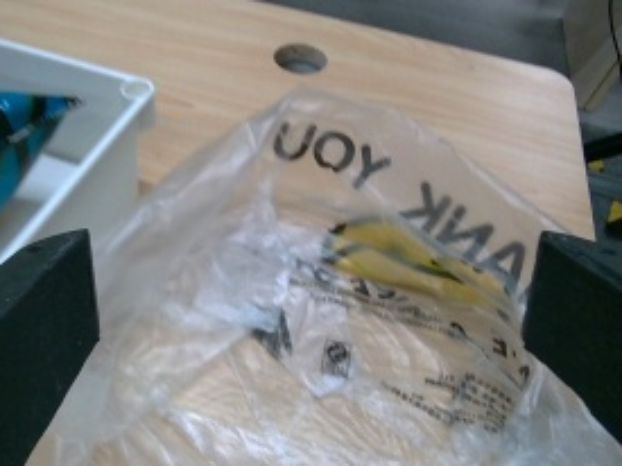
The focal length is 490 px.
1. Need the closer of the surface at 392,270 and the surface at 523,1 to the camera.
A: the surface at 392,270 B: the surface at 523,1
A
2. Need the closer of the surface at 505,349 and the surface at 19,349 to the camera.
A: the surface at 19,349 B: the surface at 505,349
A
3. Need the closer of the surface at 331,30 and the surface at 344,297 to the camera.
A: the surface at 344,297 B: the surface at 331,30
A
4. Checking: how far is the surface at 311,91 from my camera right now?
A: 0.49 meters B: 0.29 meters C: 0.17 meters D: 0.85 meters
B
